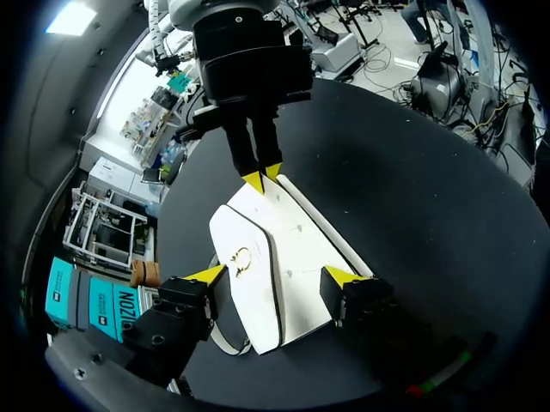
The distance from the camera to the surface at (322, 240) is 13.7 cm.
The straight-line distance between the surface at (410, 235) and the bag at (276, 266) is 13.0 cm.
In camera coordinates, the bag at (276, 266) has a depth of 15.9 cm.
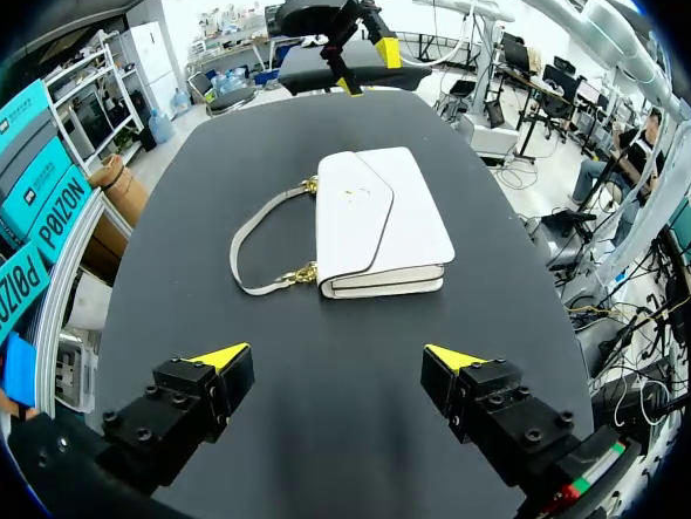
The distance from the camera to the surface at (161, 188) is 42.2 cm.
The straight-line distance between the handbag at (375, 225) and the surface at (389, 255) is 3.8 cm.
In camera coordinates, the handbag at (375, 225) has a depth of 24.7 cm.
